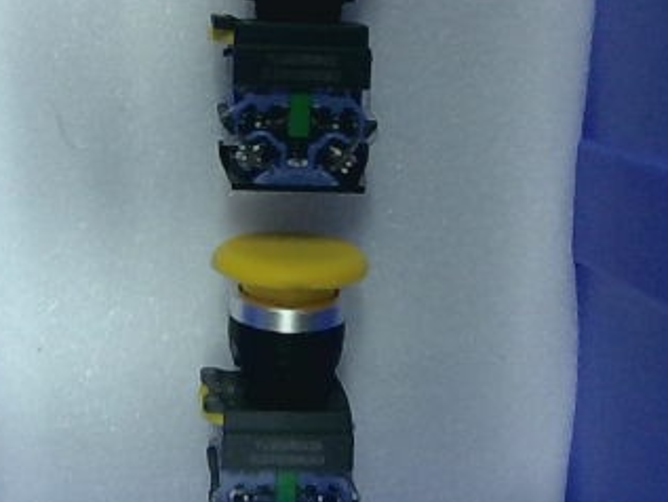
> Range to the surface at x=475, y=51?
roughly 10.1 inches
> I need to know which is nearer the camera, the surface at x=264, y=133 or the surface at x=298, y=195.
the surface at x=264, y=133
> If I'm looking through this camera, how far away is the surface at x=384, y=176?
roughly 10.3 inches
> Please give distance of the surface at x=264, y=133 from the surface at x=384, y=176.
roughly 2.0 inches
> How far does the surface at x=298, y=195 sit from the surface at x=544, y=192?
roughly 2.6 inches
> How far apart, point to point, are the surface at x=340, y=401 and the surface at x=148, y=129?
roughly 3.3 inches
